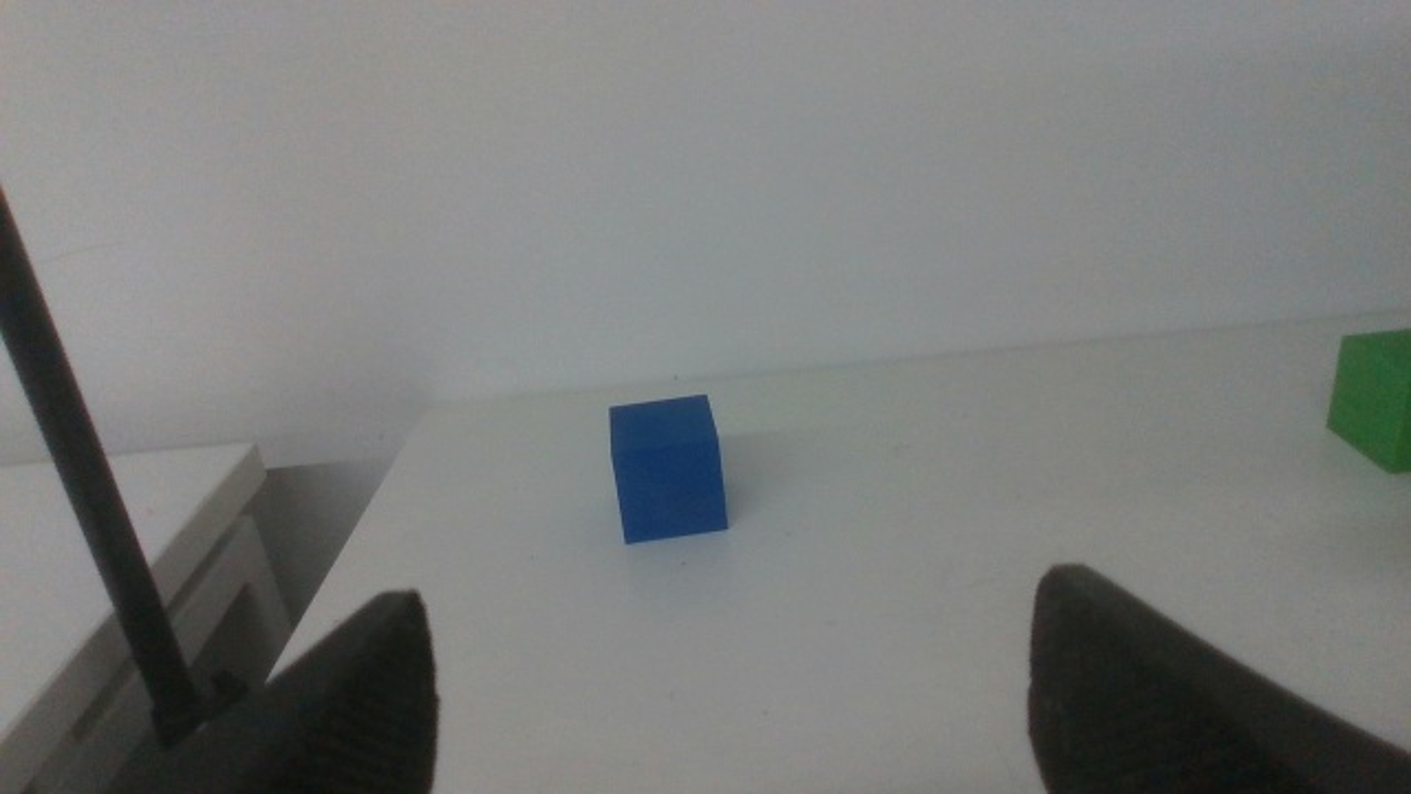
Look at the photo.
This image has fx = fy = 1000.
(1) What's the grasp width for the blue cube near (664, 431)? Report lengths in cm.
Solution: 4.9 cm.
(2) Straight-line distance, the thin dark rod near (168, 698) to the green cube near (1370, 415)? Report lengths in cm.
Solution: 59.2 cm.
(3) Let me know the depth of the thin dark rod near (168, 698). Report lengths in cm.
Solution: 47.4 cm.
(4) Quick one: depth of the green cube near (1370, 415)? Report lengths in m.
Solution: 0.487 m.
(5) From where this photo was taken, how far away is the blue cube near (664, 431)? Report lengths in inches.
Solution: 18.9 in.
